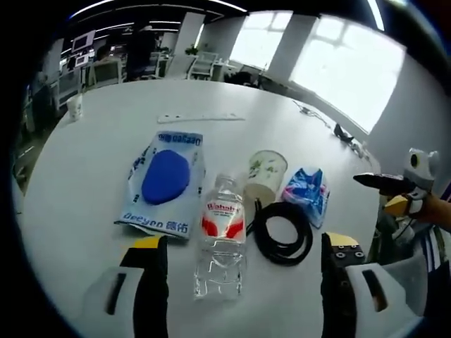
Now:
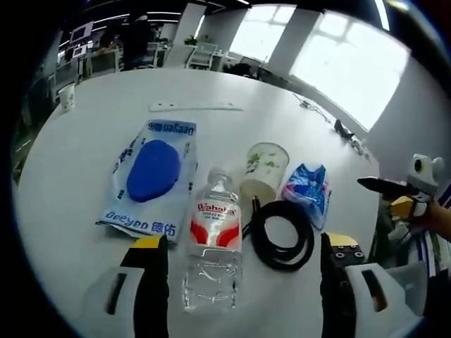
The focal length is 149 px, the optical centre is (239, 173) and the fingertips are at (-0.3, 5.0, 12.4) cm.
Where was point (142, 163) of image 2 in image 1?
[155, 171]
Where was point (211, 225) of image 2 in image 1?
[220, 221]
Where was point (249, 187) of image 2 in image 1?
[252, 190]
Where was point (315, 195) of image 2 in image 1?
[313, 197]
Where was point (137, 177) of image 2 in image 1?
[151, 183]
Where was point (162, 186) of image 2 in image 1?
[174, 190]
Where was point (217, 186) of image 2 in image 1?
[224, 189]
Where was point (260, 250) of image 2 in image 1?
[262, 246]
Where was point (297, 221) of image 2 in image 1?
[296, 220]
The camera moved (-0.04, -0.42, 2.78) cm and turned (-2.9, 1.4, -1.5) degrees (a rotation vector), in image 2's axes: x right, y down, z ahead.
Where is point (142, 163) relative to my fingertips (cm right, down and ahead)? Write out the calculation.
In image 1: (155, 171)
Lens distortion: too large to triangulate
Depth ~ 18.5 cm
Right of the camera ~ -14.2 cm
Down from the camera ~ -1.4 cm
Offset = (right, down, depth) - fingertips = (-14.2, -1.4, 18.5) - (-0.3, 5.0, 12.4) = (-13.9, -6.4, 6.1) cm
Between the fingers? no
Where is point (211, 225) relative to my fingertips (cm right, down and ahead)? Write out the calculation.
In image 1: (220, 221)
Lens distortion: small
Corrected for the turn = (220, 221) rotated by (2.9, -1.4, 1.5) degrees = (215, 212)
Shift in y = 212 - 225 = -13 px
Pixels from centre = 212 - 173 = 39 px
Depth = (focal length * move down - pixels from centre * move ahead) / shift = (149 * (-0.42) - 39 * 2.78) / (-13) = (-62.58 - 108.42) / (-13) = -171 / (-13) = 13.2 cm
Right of the camera ~ -2.6 cm
Down from the camera ~ 4.9 cm
Offset = (right, down, depth) - fingertips = (-2.6, 4.9, 13.2) - (-0.3, 5.0, 12.4) = (-2.3, -0.1, 0.8) cm
Between the fingers? maybe
